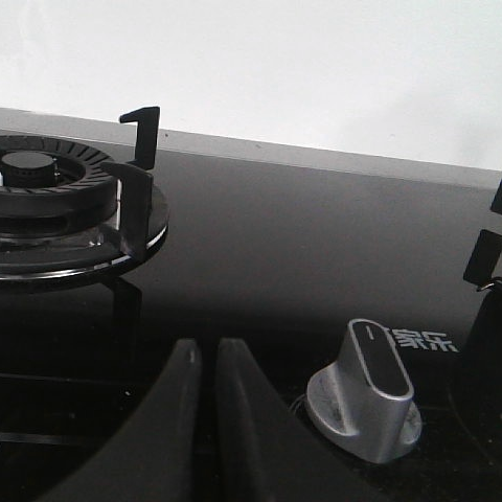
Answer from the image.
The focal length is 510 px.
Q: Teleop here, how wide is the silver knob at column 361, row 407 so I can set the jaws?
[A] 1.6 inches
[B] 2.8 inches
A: [A]
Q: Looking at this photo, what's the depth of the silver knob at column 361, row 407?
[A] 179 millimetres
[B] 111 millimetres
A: [A]
